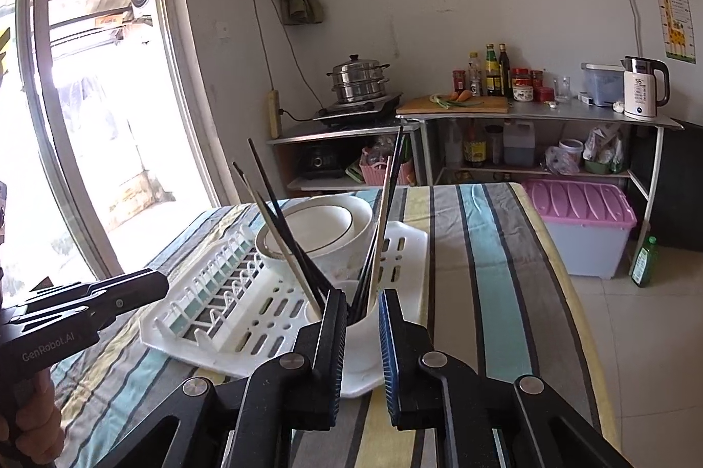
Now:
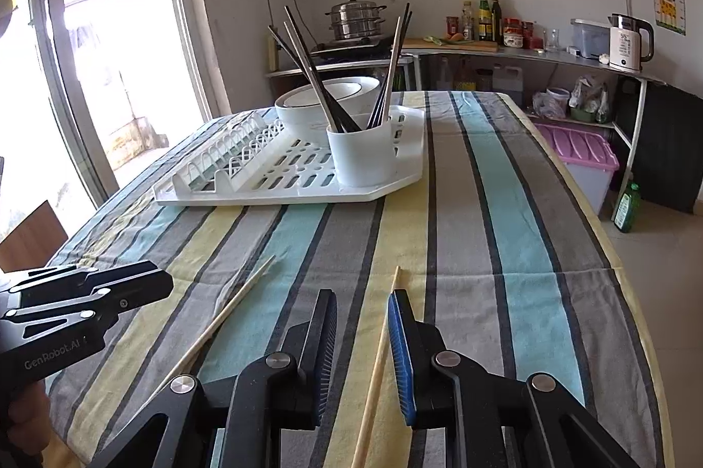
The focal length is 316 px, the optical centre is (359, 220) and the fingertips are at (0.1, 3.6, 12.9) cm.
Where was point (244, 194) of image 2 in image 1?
[226, 357]
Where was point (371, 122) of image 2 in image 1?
[359, 291]
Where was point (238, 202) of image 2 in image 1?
[219, 371]
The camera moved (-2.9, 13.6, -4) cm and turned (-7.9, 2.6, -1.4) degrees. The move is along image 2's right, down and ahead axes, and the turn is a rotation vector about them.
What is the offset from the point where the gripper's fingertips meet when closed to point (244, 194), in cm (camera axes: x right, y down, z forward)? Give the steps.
Match in image 1: (226, 357)
Lens distortion: too large to triangulate
Estimated depth ≈ 35.2 cm
Right of the camera ≈ -13.5 cm
Down from the camera ≈ -3.1 cm
From the fingertips = (right, down, depth) - fingertips = (-13.5, -3.1, 35.2) - (0.1, 3.6, 12.9) = (-13.6, -6.7, 22.3) cm
Would closing now pinch that exact spot? no
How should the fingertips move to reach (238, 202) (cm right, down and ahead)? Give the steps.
Match in image 1: (219, 371)
Lens distortion: too large to triangulate
Estimated depth ≈ 33.4 cm
Right of the camera ≈ -13.5 cm
Down from the camera ≈ -2.1 cm
From the fingertips = (right, down, depth) - fingertips = (-13.5, -2.1, 33.4) - (0.1, 3.6, 12.9) = (-13.6, -5.7, 20.5) cm
Would closing now pinch that exact spot? no
